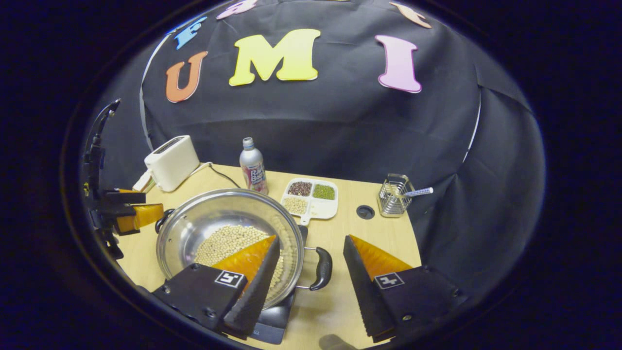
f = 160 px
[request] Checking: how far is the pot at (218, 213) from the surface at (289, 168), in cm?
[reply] About 43.1 cm
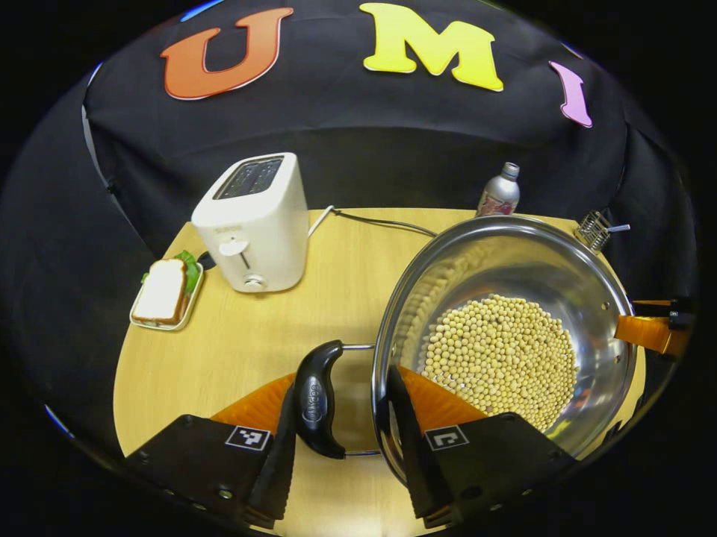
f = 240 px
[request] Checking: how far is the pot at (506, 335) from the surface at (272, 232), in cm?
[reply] About 27.0 cm
